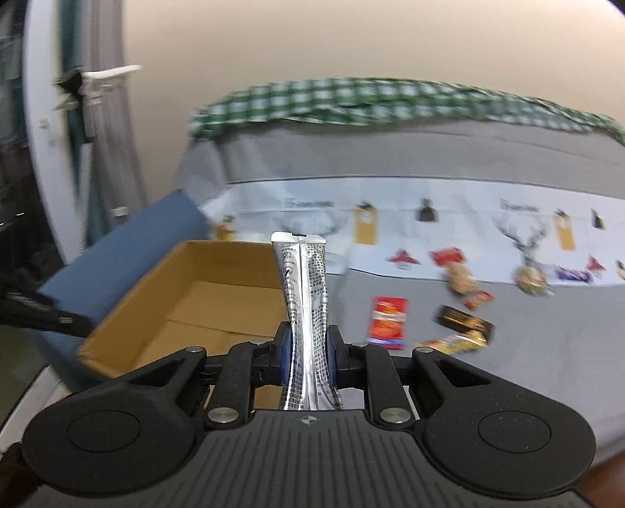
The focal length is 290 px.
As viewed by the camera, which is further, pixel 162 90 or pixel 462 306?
pixel 162 90

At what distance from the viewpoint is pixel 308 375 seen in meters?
0.107

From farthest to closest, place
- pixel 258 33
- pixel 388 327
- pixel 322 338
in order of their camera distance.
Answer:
pixel 258 33, pixel 388 327, pixel 322 338

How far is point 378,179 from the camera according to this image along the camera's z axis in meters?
0.745

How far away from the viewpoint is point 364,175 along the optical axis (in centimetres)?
75.2

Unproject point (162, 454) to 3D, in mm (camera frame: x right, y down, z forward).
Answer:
(-28, 36, 41)

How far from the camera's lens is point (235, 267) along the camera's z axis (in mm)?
580

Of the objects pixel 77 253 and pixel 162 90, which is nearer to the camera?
pixel 162 90

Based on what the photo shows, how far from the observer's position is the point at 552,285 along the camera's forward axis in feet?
1.747

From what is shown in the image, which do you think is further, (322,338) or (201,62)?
(201,62)

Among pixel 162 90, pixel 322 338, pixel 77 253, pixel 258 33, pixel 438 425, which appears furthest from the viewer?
pixel 77 253

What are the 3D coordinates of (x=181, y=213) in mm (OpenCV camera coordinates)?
(-323, -121, 676)

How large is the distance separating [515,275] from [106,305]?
862 millimetres

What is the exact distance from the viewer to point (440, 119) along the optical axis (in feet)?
2.200

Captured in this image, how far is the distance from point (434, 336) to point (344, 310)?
0.582 feet

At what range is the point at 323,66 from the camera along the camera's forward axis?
0.759 m

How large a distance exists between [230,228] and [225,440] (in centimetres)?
78.9

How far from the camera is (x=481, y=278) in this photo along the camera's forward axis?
599 millimetres

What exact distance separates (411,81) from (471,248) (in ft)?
1.667

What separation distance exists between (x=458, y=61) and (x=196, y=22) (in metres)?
0.896

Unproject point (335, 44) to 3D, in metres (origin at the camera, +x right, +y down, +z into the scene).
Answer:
(0.078, -0.668, 0.718)

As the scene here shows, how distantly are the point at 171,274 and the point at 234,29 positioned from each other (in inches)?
32.64

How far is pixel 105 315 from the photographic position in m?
0.383
